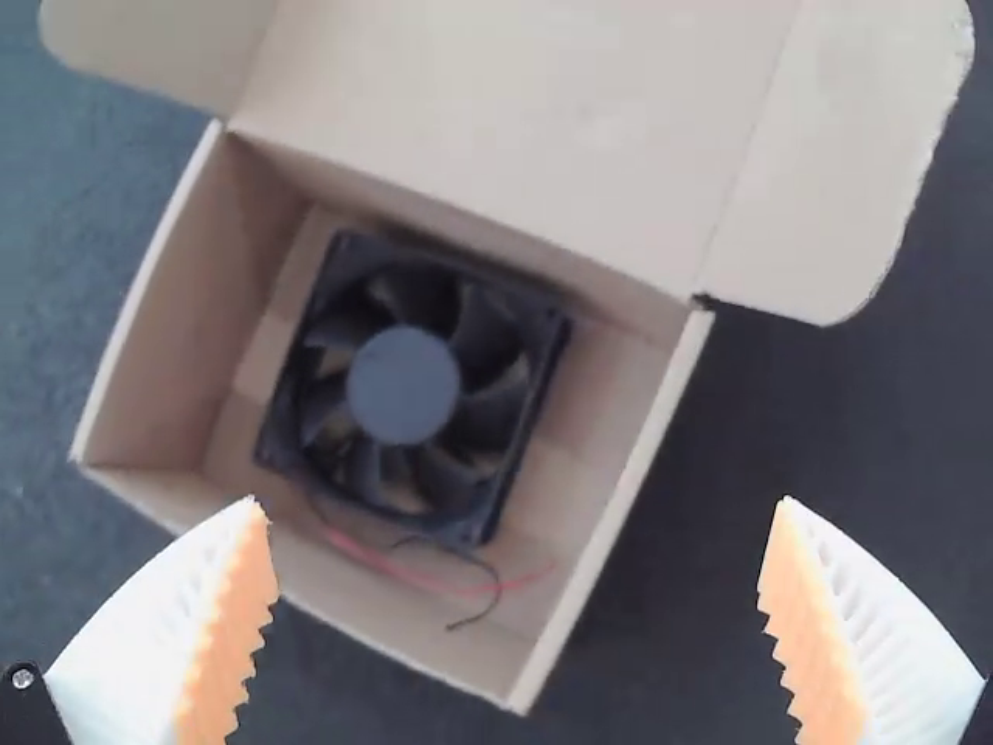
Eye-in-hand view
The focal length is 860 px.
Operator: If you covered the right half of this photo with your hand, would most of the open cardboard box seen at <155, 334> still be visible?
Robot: yes
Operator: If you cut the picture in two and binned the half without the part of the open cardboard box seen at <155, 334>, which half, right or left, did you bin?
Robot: right
